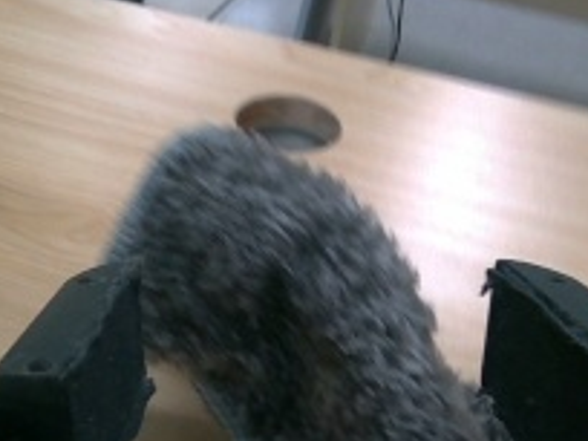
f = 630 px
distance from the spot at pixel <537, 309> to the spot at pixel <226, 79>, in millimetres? 254 mm.
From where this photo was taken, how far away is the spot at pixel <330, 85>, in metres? 0.328 m.
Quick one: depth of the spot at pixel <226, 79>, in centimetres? 31.8 cm.
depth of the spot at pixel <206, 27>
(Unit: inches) 14.2 in.
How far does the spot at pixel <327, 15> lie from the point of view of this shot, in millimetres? 1602 mm.
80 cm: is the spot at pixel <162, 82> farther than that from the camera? No.
